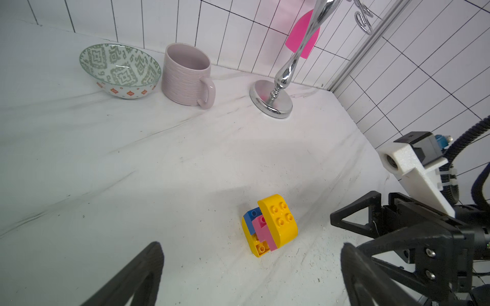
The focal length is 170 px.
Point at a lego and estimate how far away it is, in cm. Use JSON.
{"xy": [276, 213], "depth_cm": 22.9}
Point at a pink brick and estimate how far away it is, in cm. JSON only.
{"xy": [262, 232], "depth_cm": 24.7}
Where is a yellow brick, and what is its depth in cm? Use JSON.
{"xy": [259, 247], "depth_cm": 27.0}
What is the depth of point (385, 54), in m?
0.665
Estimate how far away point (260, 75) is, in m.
0.631
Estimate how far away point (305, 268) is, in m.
0.305
